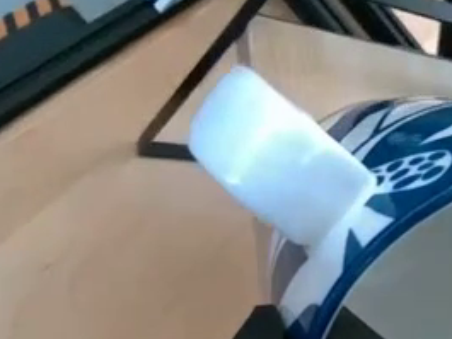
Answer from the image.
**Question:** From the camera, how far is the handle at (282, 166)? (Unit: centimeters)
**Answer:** 9.1 cm.

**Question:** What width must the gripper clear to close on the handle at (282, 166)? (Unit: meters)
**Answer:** 0.018 m.

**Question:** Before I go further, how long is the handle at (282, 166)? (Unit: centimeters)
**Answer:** 3.1 cm.

